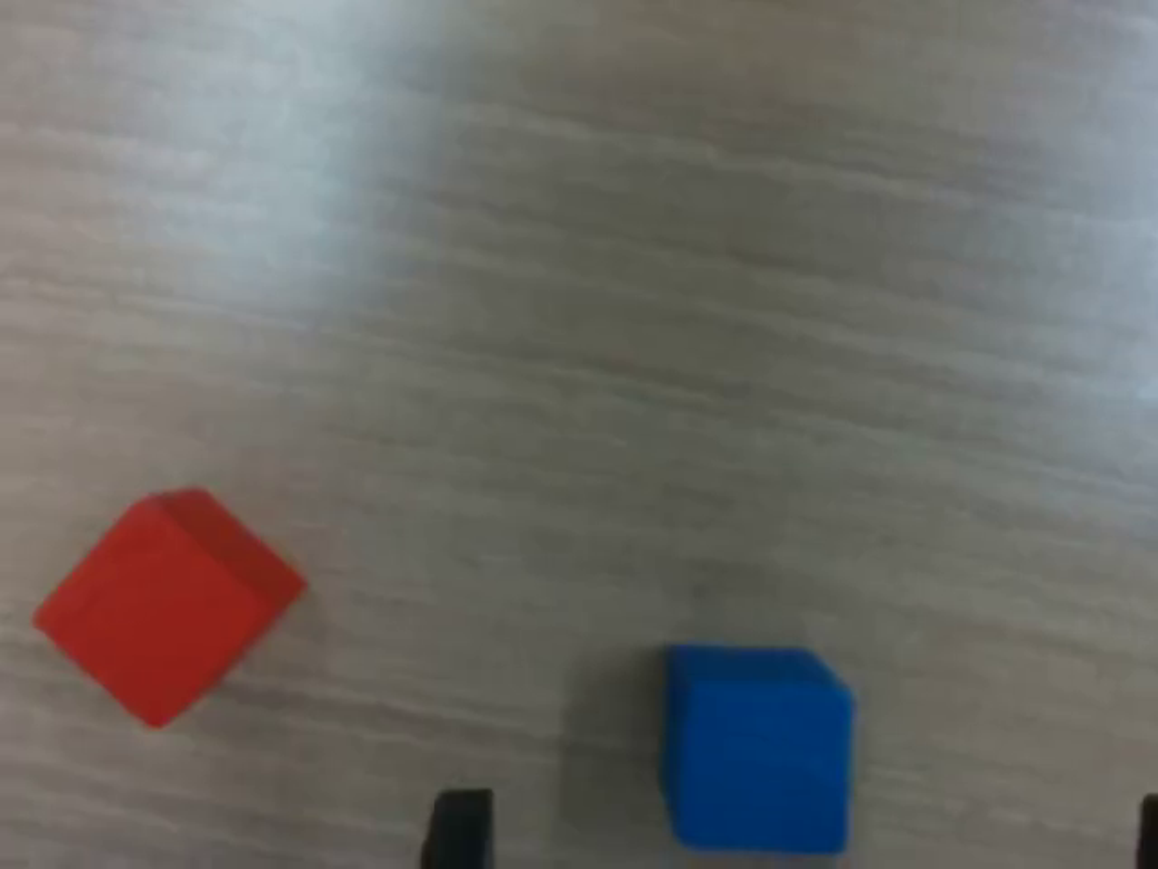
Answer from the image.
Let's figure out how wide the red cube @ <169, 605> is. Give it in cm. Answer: Just about 3.3 cm.
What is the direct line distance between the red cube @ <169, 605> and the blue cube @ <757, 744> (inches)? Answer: Around 3.6 in.
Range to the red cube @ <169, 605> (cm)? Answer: Depth: 16.6 cm.
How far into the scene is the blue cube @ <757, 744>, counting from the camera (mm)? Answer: The camera is 167 mm from the blue cube @ <757, 744>.
